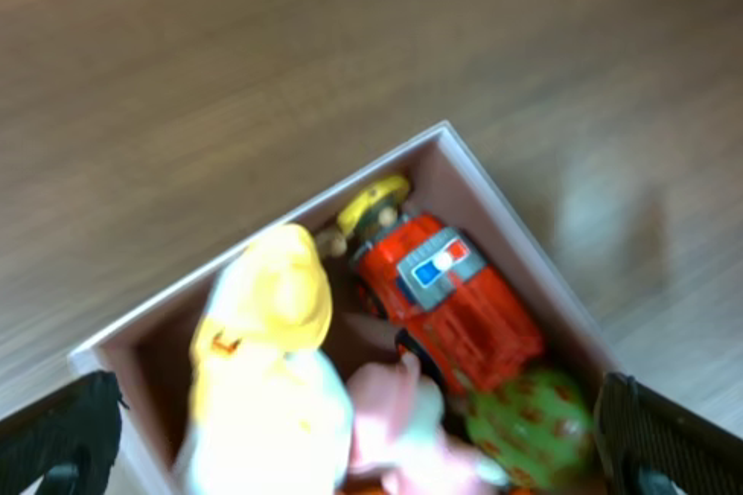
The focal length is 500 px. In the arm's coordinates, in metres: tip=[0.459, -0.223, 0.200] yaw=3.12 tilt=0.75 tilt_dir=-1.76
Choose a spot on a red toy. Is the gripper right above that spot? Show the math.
Red toy: at (436, 290)
Where the gripper would land: (311, 376)
Offset right in the image ≈ 0.060 m
Offset up in the image ≈ 0.042 m
Image right, in the arm's axes = (cos(yaw), sin(yaw)) = (cos(3.12), sin(3.12)) = (-1.000, 0.022)
Image up, in the arm's axes = (-sin(yaw), cos(yaw)) = (-0.022, -1.000)
Move = offset right × image right + offset up × image up = 0.060 × (-1.000, 0.022) + 0.042 × (-0.022, -1.000) = (-0.061, -0.041) m
Target = tip + move = (0.459, -0.223) + (-0.061, -0.041) = (0.398, -0.264) m
Distance to move = √((-0.061)² + (-0.041)²) = 0.073 m
Lined up (within 0.02 m)? 0.073 ≥ 0.02, so no
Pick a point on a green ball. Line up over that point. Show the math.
Green ball: at (530, 418)
Where the gripper would land: (311, 376)
Offset right in the image ≈ 0.107 m
Offset up in the image ≈ -0.018 m
Image right, in the arm's axes = (cos(yaw), sin(yaw)) = (cos(3.12), sin(3.12)) = (-1.000, 0.022)
Image up, in the arm's axes = (-sin(yaw), cos(yaw)) = (-0.022, -1.000)
Move = offset right × image right + offset up × image up = 0.107 × (-1.000, 0.022) + (-0.018) × (-0.022, -1.000) = (-0.107, 0.020) m
Target = tip + move = (0.459, -0.223) + (-0.107, 0.020) = (0.352, -0.203) m
Distance to move = √((-0.107)² + 0.020²) = 0.109 m
Lined up already (within 0.02 m)? 0.109 ≥ 0.02, so no
